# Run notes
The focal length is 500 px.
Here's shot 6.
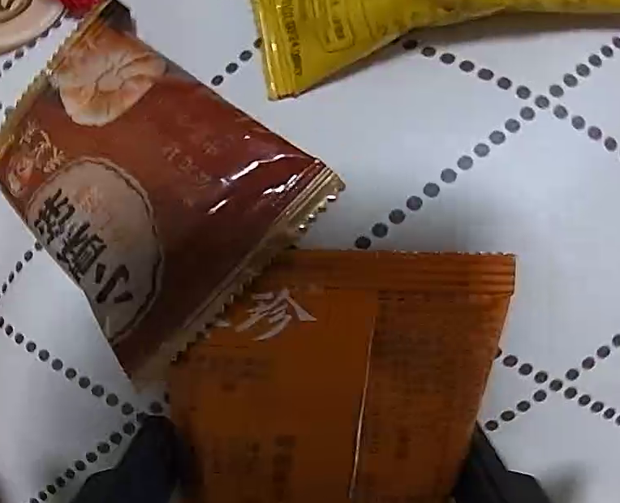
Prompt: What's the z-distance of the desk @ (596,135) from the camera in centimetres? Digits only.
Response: 11

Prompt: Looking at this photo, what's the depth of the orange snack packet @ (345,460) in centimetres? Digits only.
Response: 10

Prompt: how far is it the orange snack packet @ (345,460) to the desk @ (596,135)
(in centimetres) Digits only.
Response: 10

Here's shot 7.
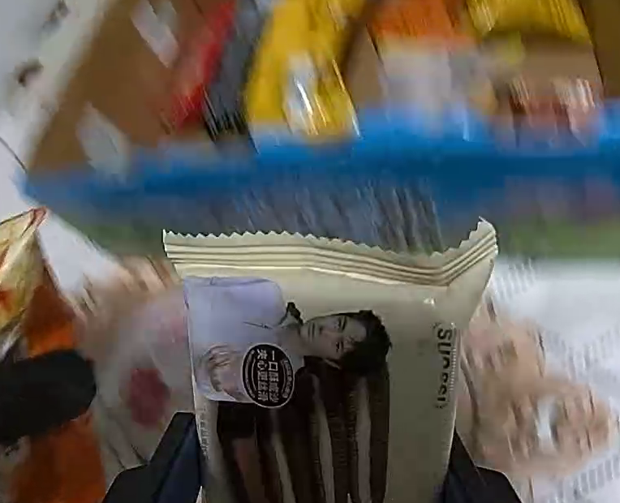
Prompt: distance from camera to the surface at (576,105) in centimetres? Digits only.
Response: 26

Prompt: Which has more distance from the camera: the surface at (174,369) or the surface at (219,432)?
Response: surface at (174,369)

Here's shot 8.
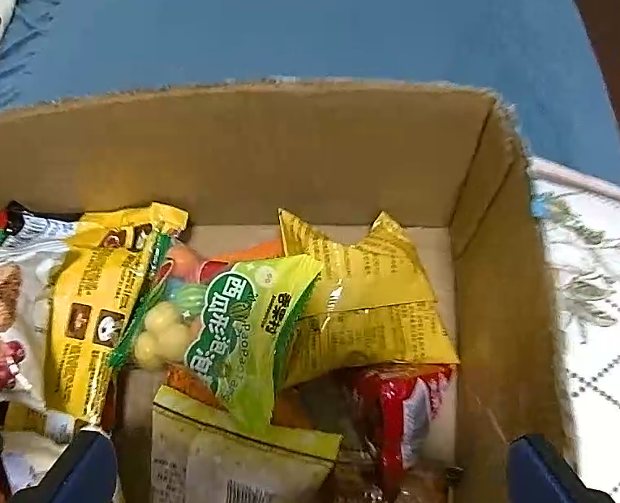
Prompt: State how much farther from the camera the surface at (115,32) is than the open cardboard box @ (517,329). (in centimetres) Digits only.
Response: 67

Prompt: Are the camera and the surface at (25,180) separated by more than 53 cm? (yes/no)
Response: no

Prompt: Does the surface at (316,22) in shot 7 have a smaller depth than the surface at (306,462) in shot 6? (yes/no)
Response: no

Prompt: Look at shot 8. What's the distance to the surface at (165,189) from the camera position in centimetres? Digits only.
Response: 25

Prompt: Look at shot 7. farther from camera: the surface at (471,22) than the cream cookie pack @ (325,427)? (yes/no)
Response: yes

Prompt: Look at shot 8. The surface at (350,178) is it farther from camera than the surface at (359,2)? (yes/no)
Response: no

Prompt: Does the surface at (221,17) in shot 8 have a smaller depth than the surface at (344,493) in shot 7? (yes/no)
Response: no

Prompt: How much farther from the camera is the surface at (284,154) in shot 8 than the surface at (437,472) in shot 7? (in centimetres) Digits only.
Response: 14

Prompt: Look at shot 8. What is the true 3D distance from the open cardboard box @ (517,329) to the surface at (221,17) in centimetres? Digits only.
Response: 82

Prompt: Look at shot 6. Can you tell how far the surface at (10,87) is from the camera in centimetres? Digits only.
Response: 14

